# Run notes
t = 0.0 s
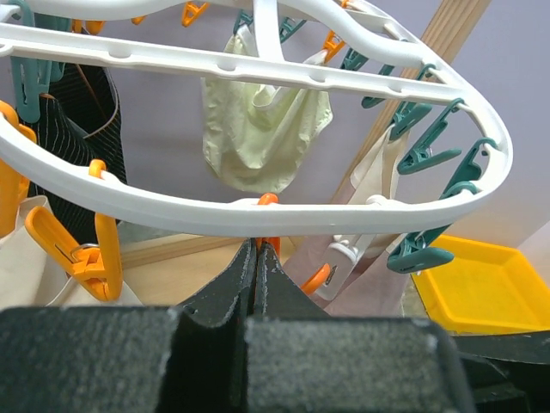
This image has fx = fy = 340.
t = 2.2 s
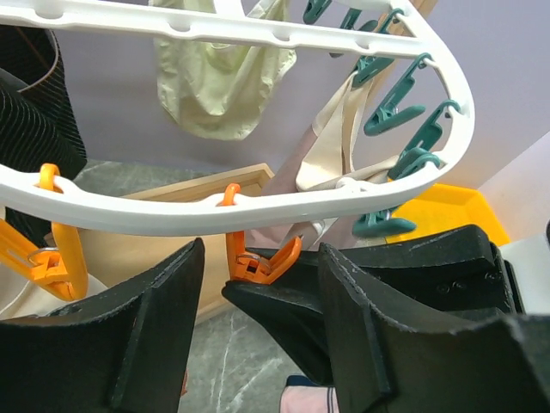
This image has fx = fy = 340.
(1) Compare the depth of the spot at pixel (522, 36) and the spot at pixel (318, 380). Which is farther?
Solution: The spot at pixel (522, 36), by depth.
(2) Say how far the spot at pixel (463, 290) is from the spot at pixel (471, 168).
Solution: Best guess: 896 millimetres.
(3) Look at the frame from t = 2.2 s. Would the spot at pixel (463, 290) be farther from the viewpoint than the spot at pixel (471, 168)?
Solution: no
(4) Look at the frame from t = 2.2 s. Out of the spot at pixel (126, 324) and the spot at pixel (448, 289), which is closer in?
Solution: The spot at pixel (126, 324).
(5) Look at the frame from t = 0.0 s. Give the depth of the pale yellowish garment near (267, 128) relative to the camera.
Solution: I'd estimate 513 millimetres.
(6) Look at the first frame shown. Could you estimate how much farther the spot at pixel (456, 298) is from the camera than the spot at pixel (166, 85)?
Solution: Around 261 millimetres deeper.
